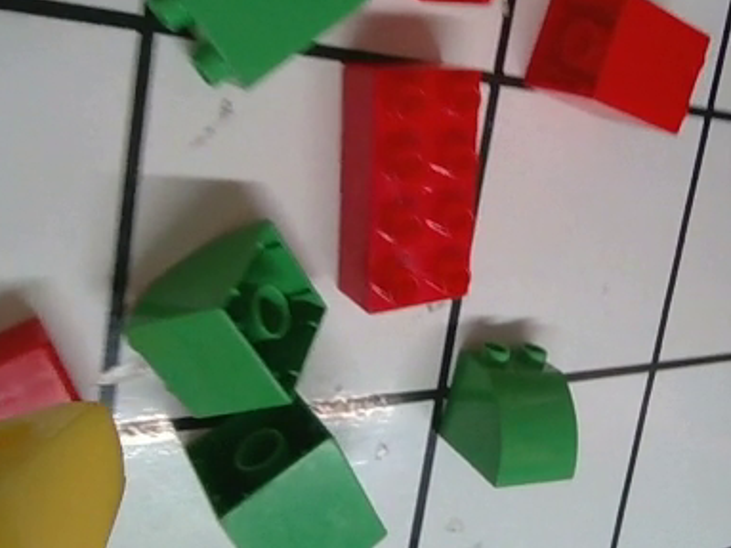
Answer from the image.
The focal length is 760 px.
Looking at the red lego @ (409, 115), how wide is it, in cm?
3.5 cm.
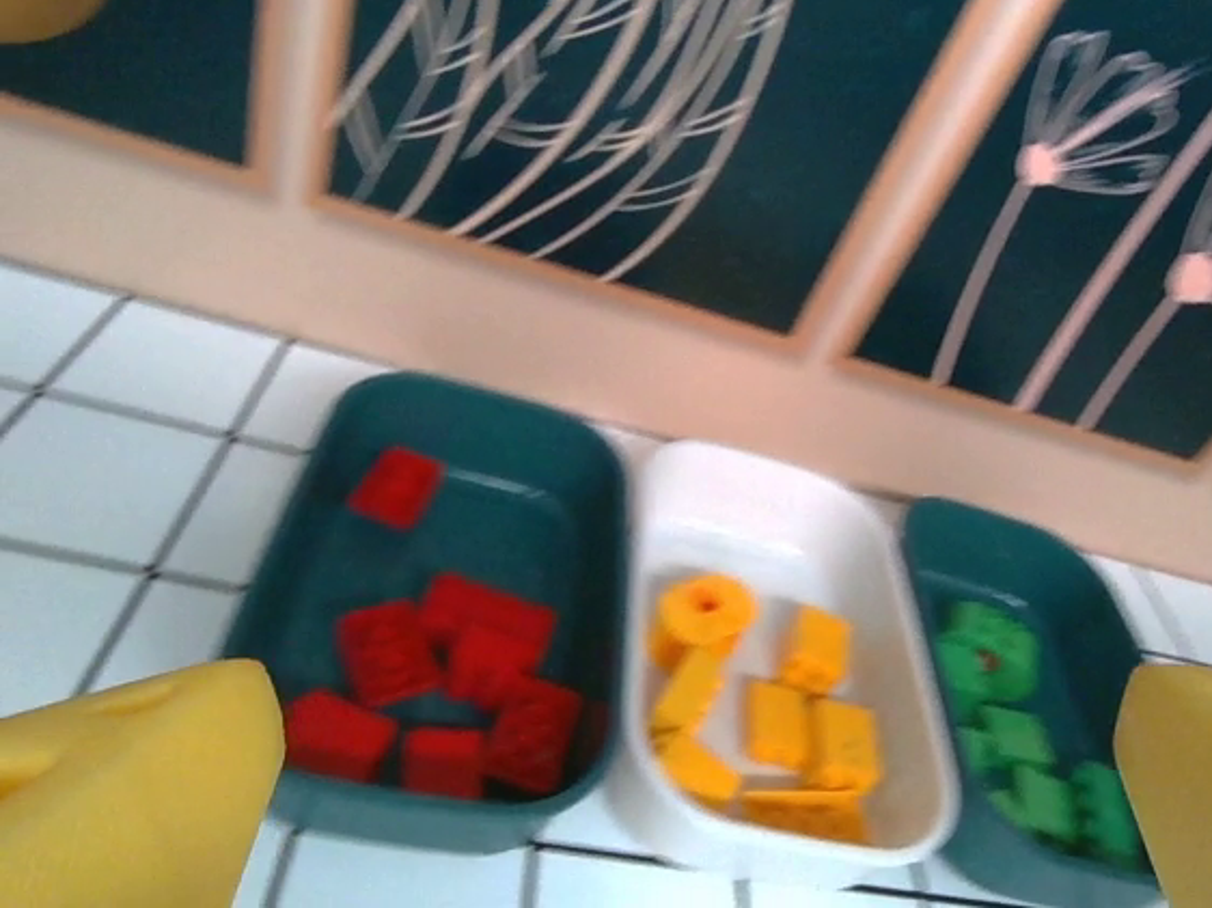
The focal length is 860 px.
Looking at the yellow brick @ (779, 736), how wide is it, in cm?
3.1 cm.
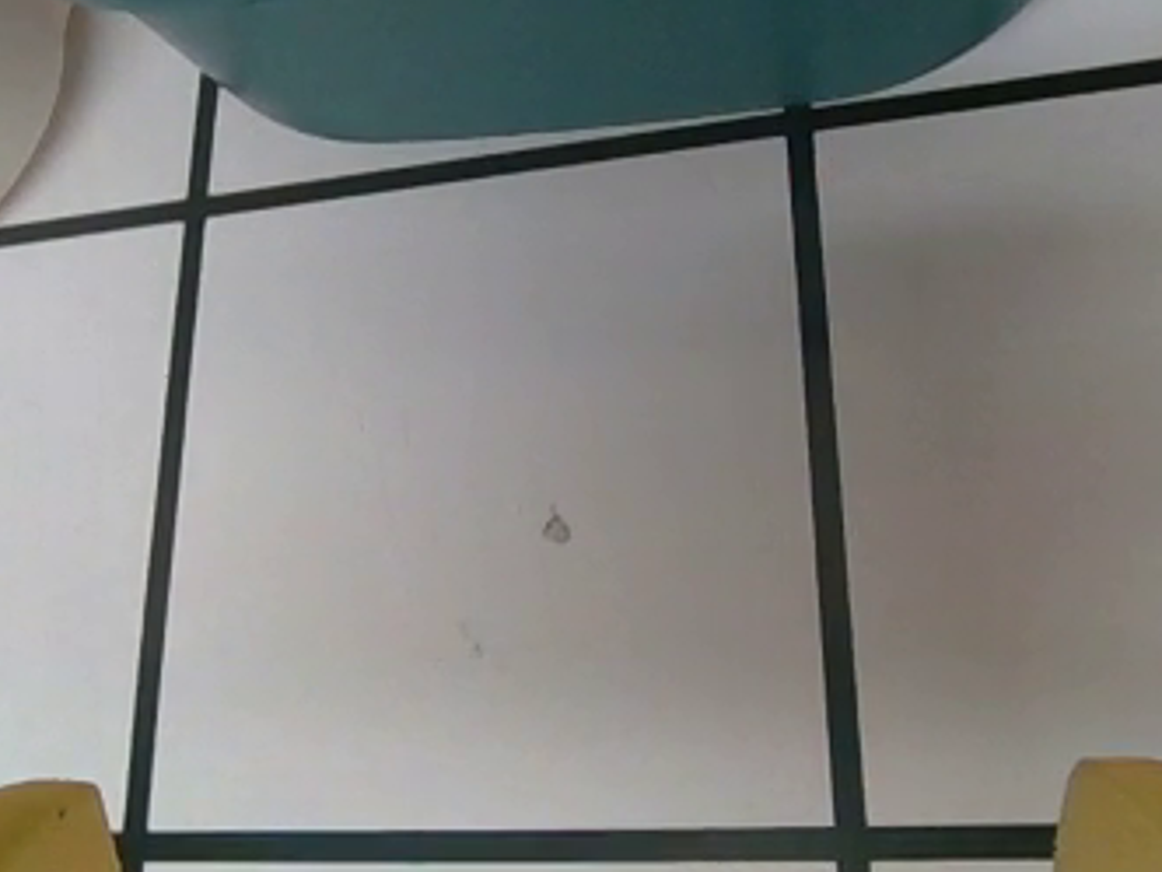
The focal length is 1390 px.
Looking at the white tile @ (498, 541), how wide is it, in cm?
9.3 cm.
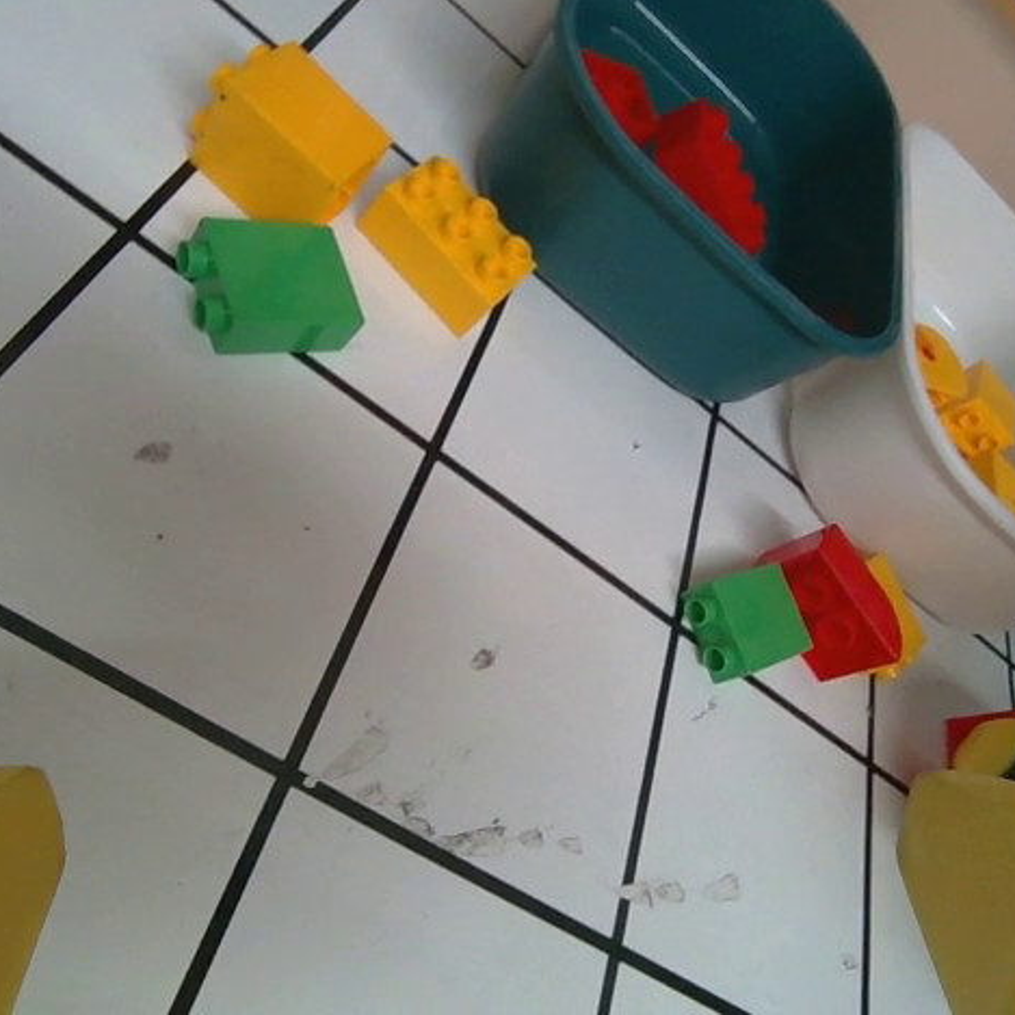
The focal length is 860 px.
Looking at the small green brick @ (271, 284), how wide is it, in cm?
4.1 cm.
